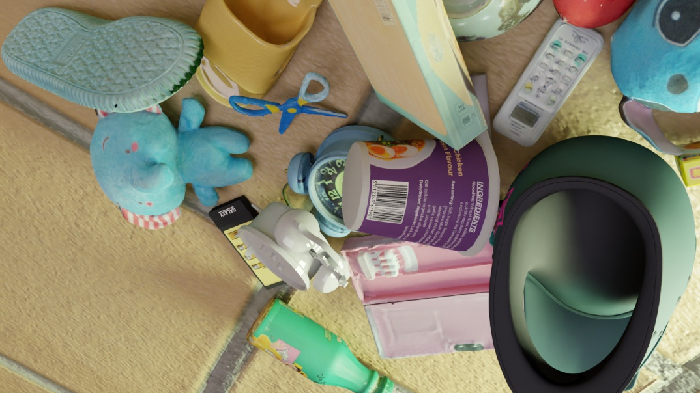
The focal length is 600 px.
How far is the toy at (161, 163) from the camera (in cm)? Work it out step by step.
Opposite edges: (91, 163), (252, 163)
Physical span across the line of sight: about 18.4 cm
Apparent span = 252 - 91 = 161 px
Depth = focal length * physical span / apparent span = 600 * 18.4 / 161 = 68.6 cm
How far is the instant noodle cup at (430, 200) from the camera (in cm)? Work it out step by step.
Opposite edges: (341, 193), (499, 193)
Physical span across the line of sight: about 15.1 cm
Apparent span = 499 - 341 = 158 px
Depth = focal length * physical span / apparent span = 600 * 15.1 / 158 = 57.3 cm
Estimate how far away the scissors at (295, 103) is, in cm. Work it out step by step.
Opposite edges: (232, 108), (329, 83)
Physical span across the line of sight: about 10.6 cm
Apparent span = sqrt((329 - 232)^2 + (108 - 83)^2) = 100 px
Depth = focal length * physical span / apparent span = 600 * 10.6 / 100 = 63.6 cm
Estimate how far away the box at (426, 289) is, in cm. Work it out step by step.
Opposite edges: (341, 250), (492, 250)
Physical span across the line of sight: about 18.4 cm
Apparent span = 492 - 341 = 151 px
Depth = focal length * physical span / apparent span = 600 * 18.4 / 151 = 73.1 cm
